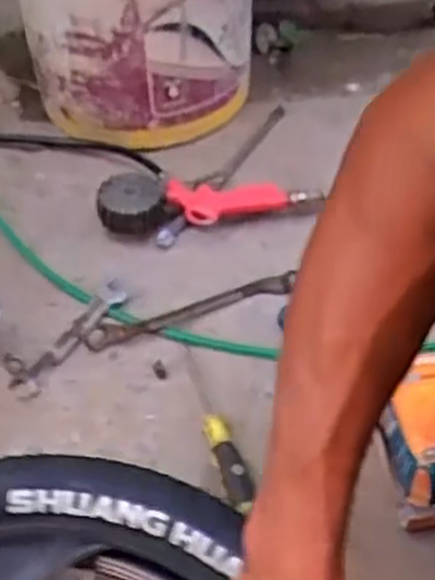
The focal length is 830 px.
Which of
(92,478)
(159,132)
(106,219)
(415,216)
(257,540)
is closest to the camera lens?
(415,216)

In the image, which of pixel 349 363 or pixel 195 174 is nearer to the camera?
pixel 349 363

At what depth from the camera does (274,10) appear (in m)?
1.22

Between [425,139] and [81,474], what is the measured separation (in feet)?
1.01

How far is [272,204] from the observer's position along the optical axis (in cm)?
90.5

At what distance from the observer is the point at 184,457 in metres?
0.72

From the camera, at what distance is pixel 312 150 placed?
104.8cm

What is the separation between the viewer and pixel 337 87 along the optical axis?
1.08 meters

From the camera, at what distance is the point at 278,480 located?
416mm

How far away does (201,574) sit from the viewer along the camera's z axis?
51.6 cm

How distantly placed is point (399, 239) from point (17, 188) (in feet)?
2.19

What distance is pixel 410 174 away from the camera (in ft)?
1.29

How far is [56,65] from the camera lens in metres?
0.95

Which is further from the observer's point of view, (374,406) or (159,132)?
(159,132)

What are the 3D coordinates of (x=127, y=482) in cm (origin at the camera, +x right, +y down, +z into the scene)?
(-5.9, 12.6, 54.0)

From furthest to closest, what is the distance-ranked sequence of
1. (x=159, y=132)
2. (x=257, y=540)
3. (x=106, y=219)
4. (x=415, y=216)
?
(x=159, y=132) > (x=106, y=219) > (x=257, y=540) > (x=415, y=216)

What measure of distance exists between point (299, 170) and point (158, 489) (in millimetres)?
590

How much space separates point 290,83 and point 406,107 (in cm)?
71.8

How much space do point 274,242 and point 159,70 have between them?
0.24 m

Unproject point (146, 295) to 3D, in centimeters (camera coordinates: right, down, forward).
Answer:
(-7.3, 0.6, 85.2)

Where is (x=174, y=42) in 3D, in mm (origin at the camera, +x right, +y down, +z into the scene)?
(-48, -271, 919)

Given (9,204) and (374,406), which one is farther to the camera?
(9,204)

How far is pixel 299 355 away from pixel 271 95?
2.339 feet
